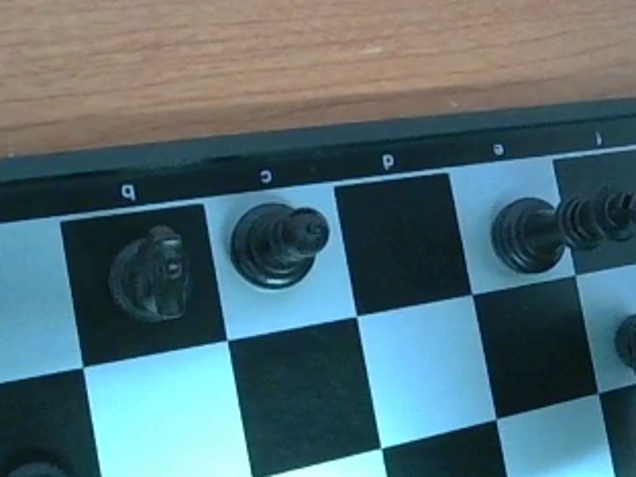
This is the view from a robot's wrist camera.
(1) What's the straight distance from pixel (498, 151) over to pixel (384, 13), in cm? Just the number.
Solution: 5
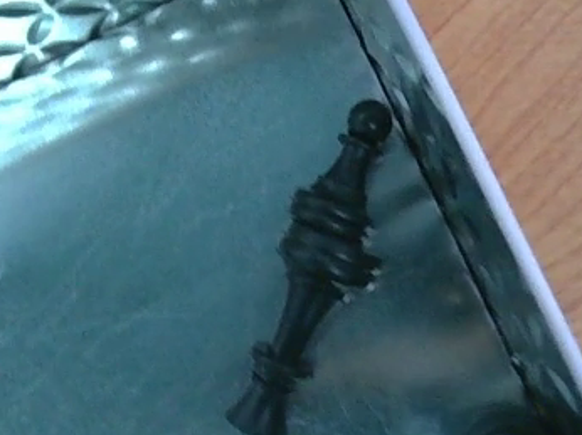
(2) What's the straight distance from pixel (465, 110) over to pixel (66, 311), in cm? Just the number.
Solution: 9
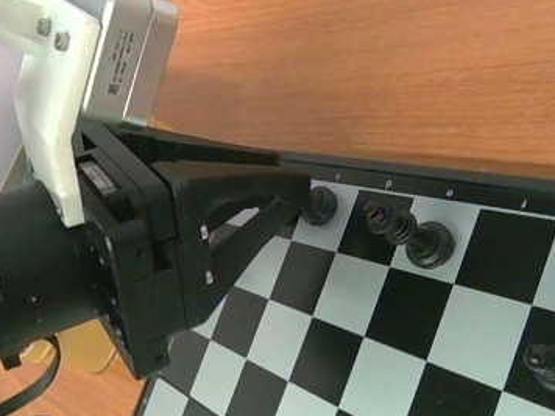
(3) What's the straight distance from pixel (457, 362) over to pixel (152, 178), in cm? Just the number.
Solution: 13
